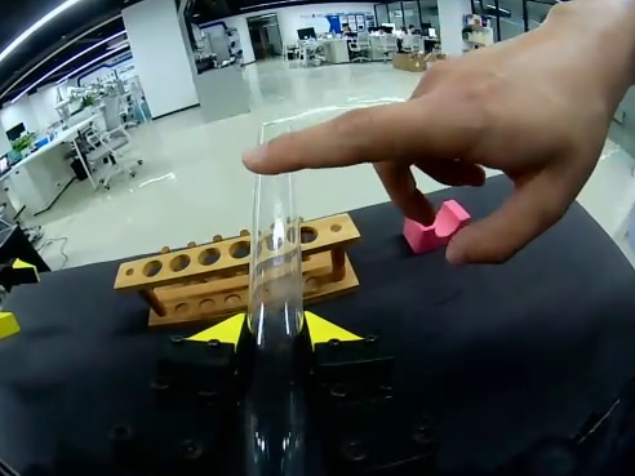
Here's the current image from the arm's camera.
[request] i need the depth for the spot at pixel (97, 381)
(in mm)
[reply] 200 millimeters
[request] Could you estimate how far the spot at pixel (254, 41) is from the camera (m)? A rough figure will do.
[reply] 5.16 meters
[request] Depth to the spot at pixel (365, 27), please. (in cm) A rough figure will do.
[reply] 527 centimeters
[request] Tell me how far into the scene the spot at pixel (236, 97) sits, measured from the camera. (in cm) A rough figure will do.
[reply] 321 centimeters
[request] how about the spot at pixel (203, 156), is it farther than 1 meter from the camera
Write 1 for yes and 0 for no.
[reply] 1
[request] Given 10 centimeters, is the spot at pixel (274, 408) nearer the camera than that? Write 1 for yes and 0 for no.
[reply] 1
